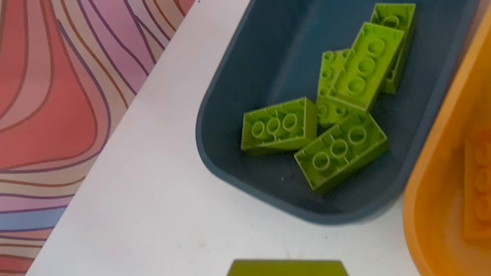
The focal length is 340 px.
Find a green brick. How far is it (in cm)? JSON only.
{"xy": [354, 142], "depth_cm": 25.2}
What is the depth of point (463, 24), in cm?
19.5
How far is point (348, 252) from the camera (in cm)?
24.8
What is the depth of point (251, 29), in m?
0.280
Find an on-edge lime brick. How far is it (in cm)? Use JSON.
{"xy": [357, 86], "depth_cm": 24.8}
